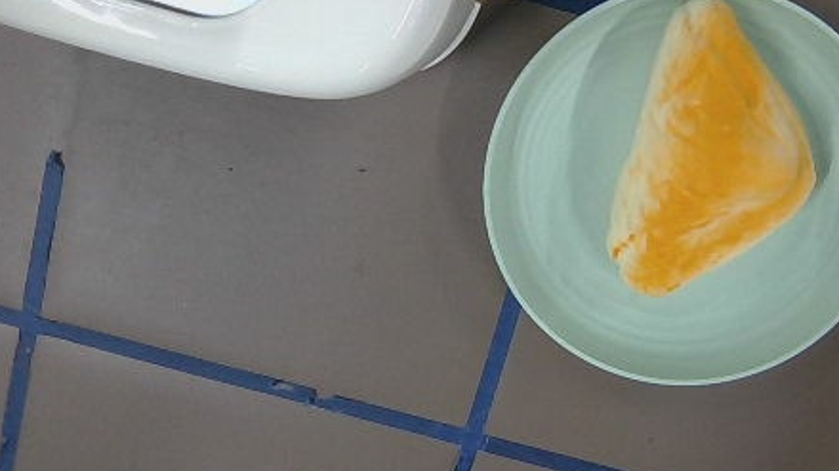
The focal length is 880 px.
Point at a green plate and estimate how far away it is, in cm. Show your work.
Location: (750, 313)
Endpoints: (551, 41), (834, 325)
Span in the image = sqrt((834 - 551)**2 + (325 - 41)**2) = 401 px
True span ~ 19.9 cm
Distance from the camera = focal length * true span / span in the image = 880 * 19.9 / 401 = 43.7 cm
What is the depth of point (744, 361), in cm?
44.7
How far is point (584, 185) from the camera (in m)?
0.443
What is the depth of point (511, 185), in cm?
43.5
